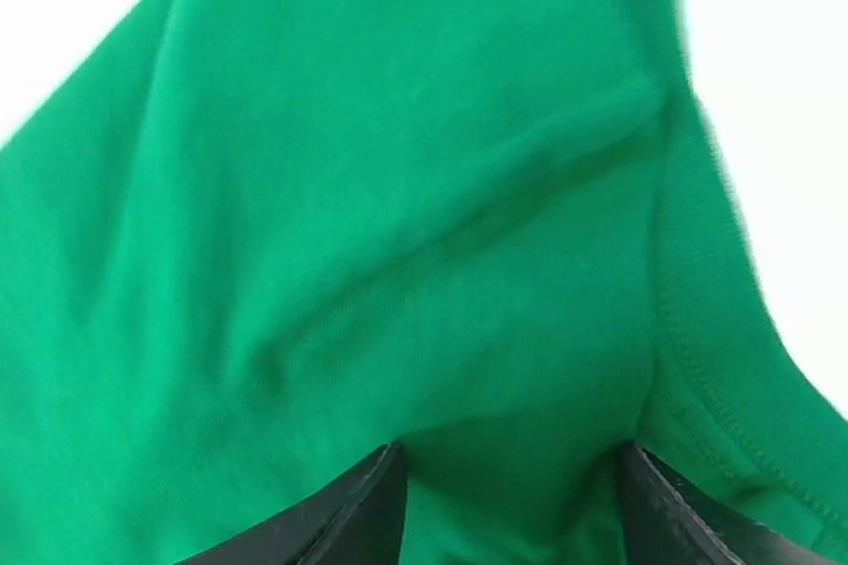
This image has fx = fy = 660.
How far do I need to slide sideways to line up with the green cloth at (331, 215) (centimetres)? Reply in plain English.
The lateral offset of the green cloth at (331, 215) from the gripper fingertips is 3.6 centimetres to the left.

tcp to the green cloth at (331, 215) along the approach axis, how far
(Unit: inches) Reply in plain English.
In the gripper's forward direction, the gap from the tips to the green cloth at (331, 215) measures 1.1 inches.

